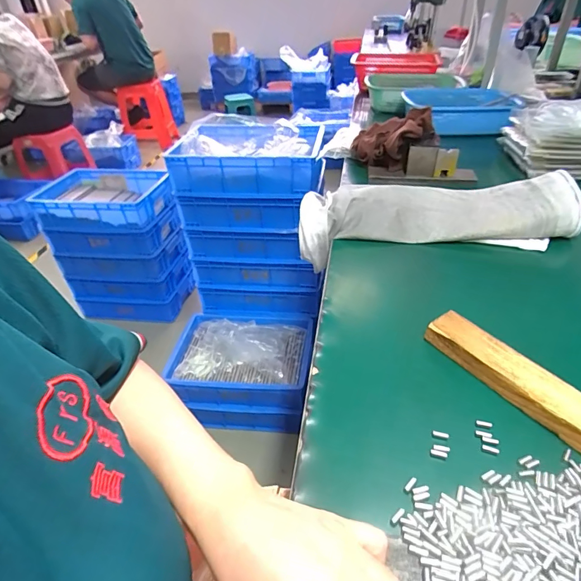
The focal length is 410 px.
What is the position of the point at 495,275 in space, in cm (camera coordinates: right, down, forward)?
(31.5, -2.3, 60.7)

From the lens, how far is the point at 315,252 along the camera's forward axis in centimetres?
63.9

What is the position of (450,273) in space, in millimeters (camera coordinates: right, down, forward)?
(247, -26, 615)

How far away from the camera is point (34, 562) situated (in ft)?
0.515

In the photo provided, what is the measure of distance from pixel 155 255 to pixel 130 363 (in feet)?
3.917

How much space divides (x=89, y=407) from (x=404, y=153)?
71.7 centimetres

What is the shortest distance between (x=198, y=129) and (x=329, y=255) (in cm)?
74.4

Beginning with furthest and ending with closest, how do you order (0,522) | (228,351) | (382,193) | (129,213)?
(129,213) → (228,351) → (382,193) → (0,522)

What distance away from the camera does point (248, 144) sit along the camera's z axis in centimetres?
119.0

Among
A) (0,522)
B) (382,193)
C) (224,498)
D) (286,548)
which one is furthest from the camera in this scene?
(382,193)

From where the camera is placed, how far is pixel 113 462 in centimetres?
20.3

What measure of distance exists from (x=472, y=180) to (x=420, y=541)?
678 mm

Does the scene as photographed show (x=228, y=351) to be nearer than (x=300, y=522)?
No

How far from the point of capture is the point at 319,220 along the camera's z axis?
0.618 metres

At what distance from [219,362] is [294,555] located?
3.185ft

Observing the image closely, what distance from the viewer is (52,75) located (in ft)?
6.831

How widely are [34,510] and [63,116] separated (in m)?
2.451

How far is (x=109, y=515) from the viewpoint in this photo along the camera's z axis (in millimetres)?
186

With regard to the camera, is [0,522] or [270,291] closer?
[0,522]

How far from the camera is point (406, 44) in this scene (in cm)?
234.5

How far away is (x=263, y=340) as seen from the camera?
1.193m

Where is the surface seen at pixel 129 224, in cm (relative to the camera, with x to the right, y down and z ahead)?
(-51.8, -21.0, 136.0)

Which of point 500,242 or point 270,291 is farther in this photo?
point 270,291
